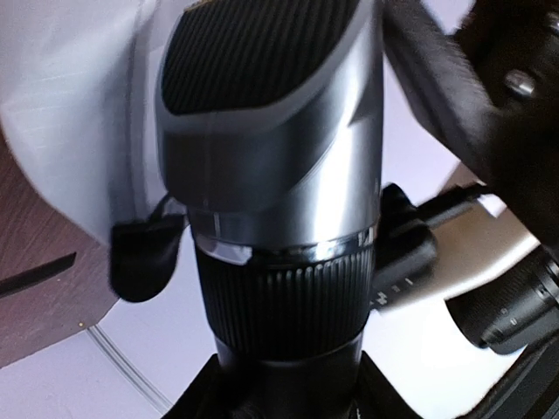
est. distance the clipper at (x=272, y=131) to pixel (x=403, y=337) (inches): 29
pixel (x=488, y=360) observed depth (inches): 26
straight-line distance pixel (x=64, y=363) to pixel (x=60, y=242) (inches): 18
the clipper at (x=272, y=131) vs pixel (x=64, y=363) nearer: clipper at (x=272, y=131)
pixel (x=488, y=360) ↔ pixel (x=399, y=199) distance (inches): 36
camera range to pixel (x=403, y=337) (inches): 25
